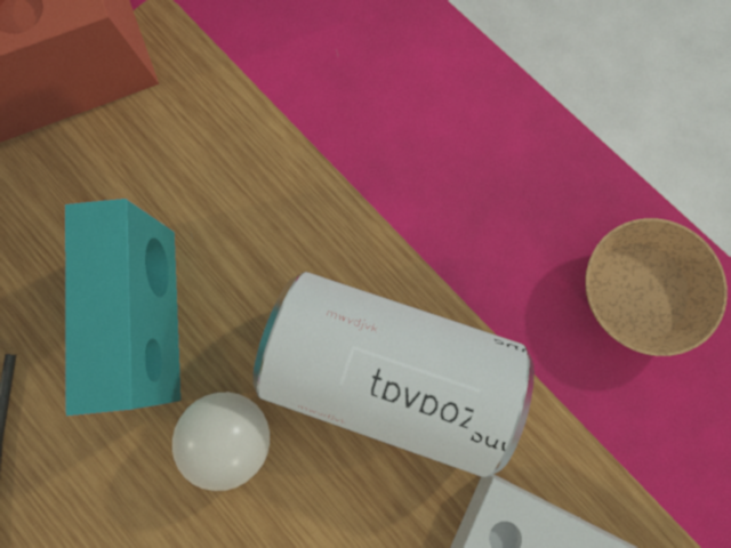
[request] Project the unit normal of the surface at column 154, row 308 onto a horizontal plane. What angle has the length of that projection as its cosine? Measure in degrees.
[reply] 0
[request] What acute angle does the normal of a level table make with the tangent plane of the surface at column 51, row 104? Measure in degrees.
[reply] 0
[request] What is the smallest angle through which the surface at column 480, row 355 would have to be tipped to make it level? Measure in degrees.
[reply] 36
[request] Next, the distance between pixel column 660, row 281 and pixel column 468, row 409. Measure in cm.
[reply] 14.7
